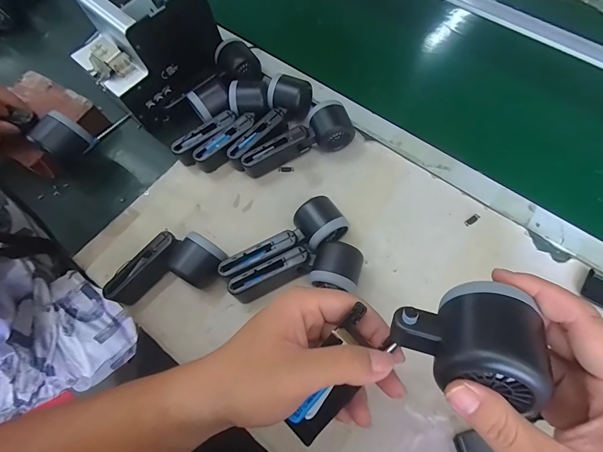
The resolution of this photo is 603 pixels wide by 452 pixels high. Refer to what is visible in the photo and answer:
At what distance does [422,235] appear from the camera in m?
0.450

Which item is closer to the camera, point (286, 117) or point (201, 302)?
point (201, 302)

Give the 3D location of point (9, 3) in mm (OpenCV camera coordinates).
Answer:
(-537, -413, 679)

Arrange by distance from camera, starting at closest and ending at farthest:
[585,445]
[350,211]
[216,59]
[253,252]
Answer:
[585,445] → [253,252] → [350,211] → [216,59]

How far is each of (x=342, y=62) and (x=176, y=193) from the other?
0.627m

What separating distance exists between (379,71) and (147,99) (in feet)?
1.946

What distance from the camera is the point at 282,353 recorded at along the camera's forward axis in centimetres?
20.3

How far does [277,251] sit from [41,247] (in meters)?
0.519

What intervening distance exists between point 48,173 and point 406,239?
1.784 ft

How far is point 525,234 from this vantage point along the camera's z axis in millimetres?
424

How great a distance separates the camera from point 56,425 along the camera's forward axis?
0.256 m

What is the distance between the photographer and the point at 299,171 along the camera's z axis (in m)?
0.510

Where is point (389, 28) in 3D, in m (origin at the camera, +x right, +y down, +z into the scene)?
(0.216, -0.478, 0.797)

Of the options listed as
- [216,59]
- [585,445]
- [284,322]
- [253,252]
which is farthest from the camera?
[216,59]

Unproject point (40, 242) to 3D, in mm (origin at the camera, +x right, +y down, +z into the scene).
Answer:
(-486, 31, 684)

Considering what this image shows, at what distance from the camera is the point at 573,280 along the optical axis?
0.390m

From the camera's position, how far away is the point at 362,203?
0.470 metres

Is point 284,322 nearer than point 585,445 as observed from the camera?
No

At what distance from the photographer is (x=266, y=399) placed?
199 millimetres

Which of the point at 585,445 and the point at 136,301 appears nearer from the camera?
the point at 585,445

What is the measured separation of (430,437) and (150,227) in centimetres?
44.2

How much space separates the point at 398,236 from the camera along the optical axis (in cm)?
45.1

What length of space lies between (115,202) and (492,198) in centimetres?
54.4
